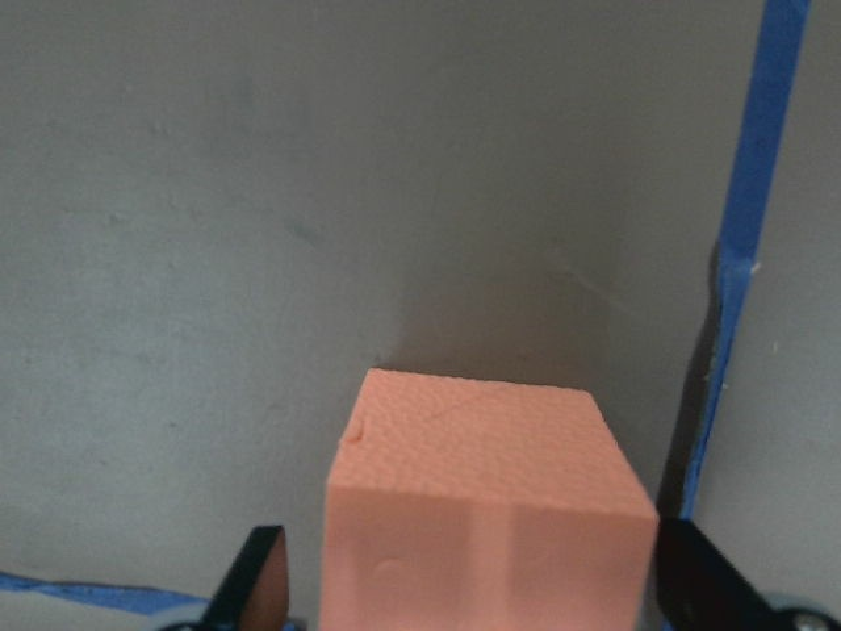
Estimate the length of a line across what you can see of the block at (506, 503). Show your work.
Physical span ≈ 5.7 cm
Edge pixels: (326, 499), (652, 508)
Apparent span = √((652 - 326)² + (508 - 499)²) = 326 px
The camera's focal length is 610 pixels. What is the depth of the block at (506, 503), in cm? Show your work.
Distance = focal length · physical span / apparent span = 610 · 5.7 / 326 = 10.7 cm
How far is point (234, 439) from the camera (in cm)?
17.1
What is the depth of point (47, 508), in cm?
17.9
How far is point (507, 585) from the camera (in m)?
0.106
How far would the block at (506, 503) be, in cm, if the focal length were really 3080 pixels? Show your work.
Distance = focal length · physical span / apparent span = 3080 · 5.7 / 326 = 53.9 cm
